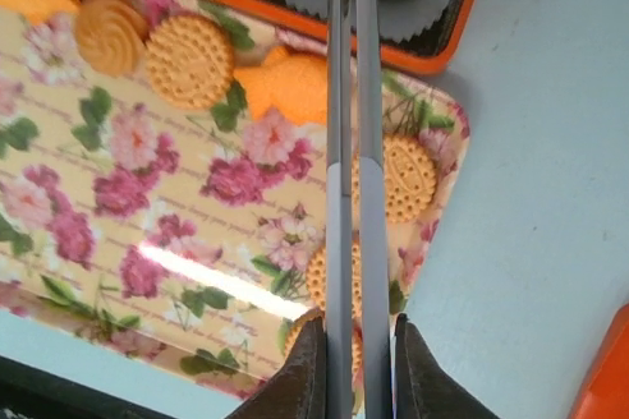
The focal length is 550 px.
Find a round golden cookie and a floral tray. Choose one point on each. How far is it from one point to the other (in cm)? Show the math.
Round golden cookie: at (192, 54), depth ≈ 29.1 cm
Floral tray: at (124, 213), depth ≈ 32.9 cm
Offset in the image plane ≈ 9.7 cm
Depth offset = 32.9 − 29.1 = 3.8 cm
Distance = √(offset in the image plane² + depth offset²) = √(9.7² + 3.8²) = 10.4 cm
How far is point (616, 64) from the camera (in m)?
0.284
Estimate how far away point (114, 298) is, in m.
0.347
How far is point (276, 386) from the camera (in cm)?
9.9
